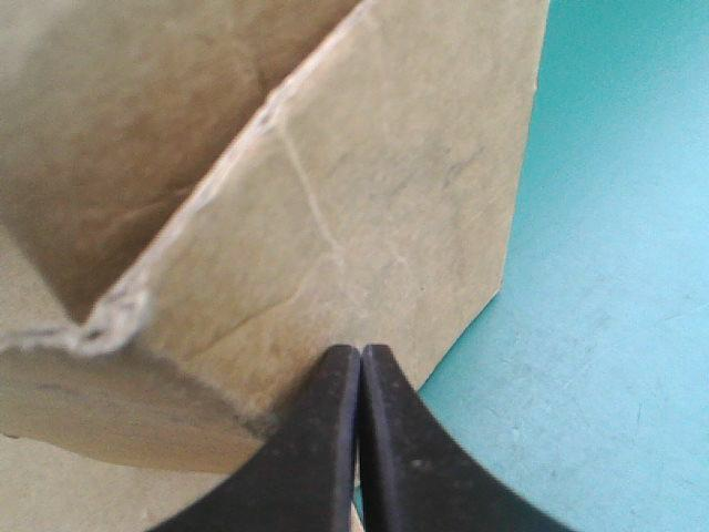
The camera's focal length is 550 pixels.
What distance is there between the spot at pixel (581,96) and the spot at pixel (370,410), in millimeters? 246 mm
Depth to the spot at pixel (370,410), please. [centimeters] 9 cm
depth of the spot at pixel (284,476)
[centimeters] 7 cm
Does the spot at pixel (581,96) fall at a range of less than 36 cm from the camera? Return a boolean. true
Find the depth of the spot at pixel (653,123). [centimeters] 27 cm
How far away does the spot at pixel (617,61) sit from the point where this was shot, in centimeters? 29 cm
